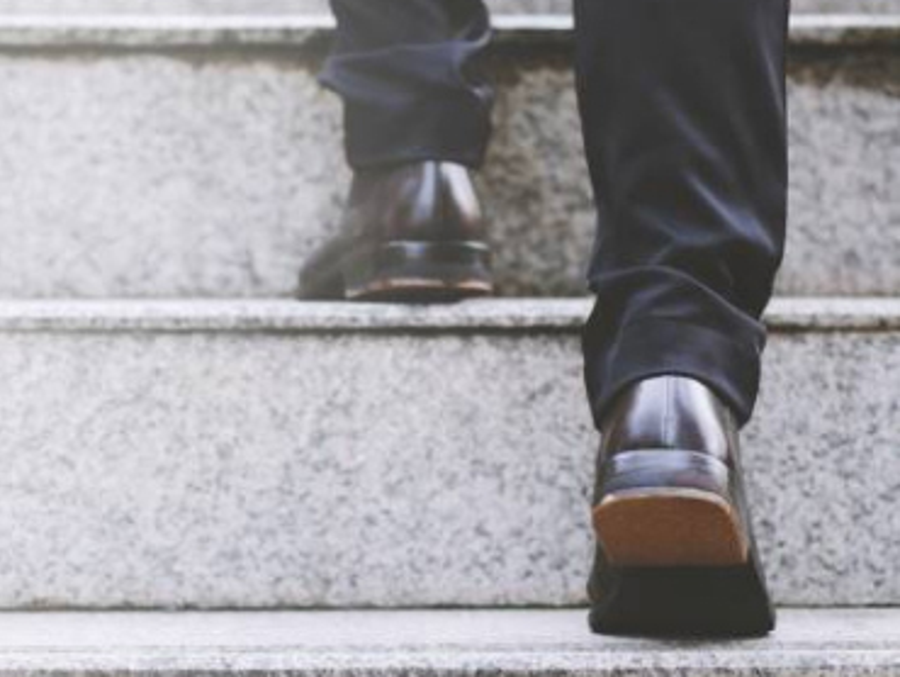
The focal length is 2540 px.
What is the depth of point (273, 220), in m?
1.762
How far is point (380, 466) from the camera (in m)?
1.527
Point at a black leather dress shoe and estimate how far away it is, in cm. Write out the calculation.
Position in the image: (675, 519)
Endpoints: (657, 378), (687, 634)
Size in the image = sqrt((687 - 657)^2 + (634 - 378)^2) = 258 px
Real size: about 12.9 cm
Distance from the camera = focal length * real size / size in the image = 2540 * 12.9 / 258 = 127.0 cm
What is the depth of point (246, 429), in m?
1.534
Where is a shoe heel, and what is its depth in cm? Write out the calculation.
Position in the image: (670, 512)
Endpoints: (602, 495), (745, 529)
Size in the image = sqrt((745 - 602)^2 + (529 - 495)^2) = 147 px
Real size: about 7.3 cm
Distance from the camera = focal length * real size / size in the image = 2540 * 7.3 / 147 = 126.1 cm
